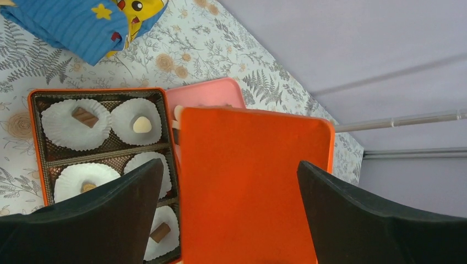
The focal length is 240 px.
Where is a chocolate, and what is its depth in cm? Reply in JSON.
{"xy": [81, 115], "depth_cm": 39.0}
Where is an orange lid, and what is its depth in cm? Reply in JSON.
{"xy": [245, 146], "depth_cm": 27.7}
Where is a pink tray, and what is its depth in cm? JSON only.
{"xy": [218, 92], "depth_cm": 57.7}
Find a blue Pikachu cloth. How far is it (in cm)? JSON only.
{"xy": [83, 26], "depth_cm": 34.3}
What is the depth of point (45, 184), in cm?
33.1
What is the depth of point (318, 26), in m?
0.578
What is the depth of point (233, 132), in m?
0.284
